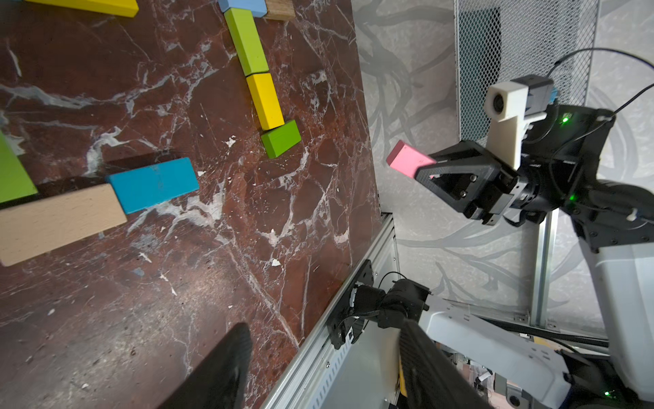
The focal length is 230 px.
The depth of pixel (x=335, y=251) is 18.0 in.
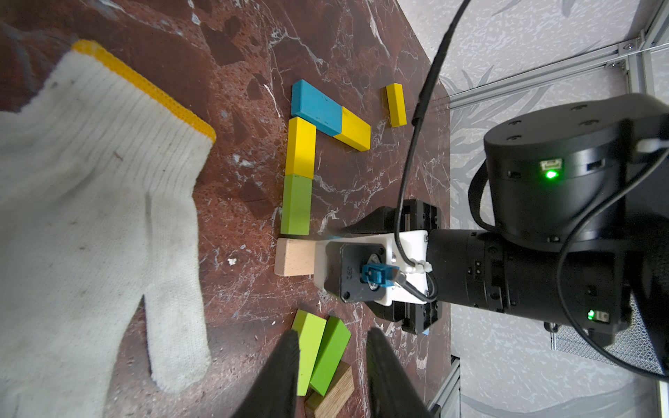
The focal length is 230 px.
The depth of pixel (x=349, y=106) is 11.7 in.
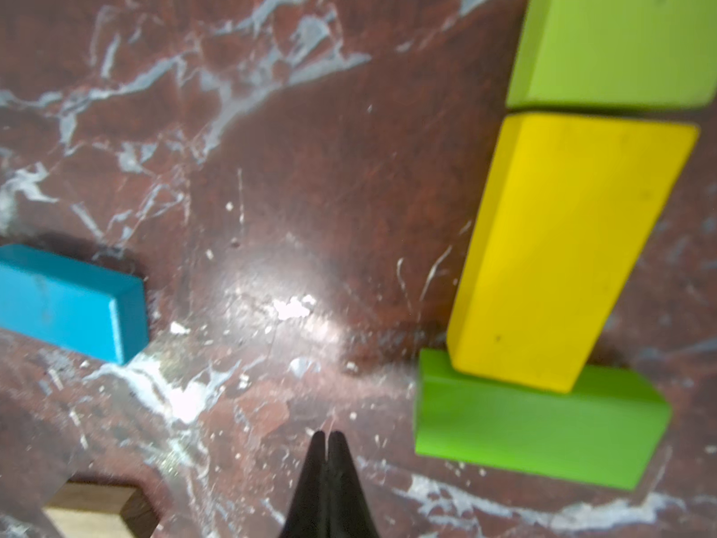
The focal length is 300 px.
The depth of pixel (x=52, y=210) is 4.0 in.
